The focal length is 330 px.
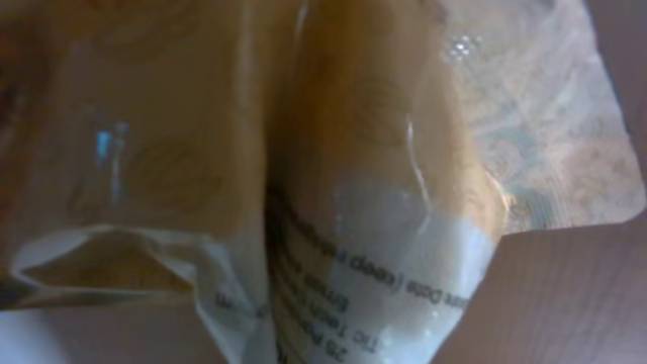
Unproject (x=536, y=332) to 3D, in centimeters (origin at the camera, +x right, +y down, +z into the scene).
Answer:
(9.1, 6.4, 13.6)

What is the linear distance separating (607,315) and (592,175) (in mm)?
62

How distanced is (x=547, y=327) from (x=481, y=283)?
0.034 meters

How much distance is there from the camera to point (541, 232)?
0.383 feet

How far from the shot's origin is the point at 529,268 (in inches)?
4.89

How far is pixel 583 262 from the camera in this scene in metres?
0.118

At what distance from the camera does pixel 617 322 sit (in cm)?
12.5

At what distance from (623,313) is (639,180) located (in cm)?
5.7

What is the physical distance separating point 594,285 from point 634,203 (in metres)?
0.036

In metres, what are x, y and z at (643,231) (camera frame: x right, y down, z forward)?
(0.107, 0.017, 0.108)

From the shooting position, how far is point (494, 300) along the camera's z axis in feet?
0.441

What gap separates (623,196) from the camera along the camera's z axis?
10.5cm

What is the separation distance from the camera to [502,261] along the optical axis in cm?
12.5

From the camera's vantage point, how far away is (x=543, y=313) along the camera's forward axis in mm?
132

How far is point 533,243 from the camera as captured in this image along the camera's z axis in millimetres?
119

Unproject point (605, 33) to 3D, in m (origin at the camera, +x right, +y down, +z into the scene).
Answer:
(0.077, -0.040, 0.088)

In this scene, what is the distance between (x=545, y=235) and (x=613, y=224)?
0.020m
